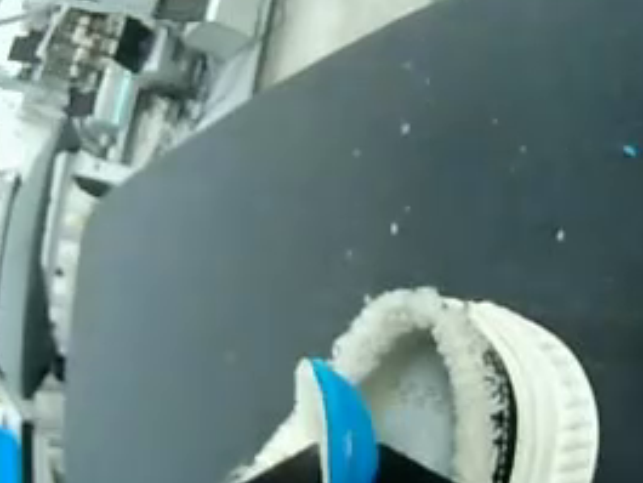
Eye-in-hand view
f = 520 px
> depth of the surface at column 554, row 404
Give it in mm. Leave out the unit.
116
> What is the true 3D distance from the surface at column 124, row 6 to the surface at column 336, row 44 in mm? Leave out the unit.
1011
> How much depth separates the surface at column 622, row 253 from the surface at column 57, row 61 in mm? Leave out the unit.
3160
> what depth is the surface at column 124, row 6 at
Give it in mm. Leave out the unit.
1907
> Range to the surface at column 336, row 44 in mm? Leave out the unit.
1577
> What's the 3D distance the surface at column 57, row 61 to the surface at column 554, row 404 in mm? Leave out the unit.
4017
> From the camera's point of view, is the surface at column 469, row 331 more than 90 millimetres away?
Yep
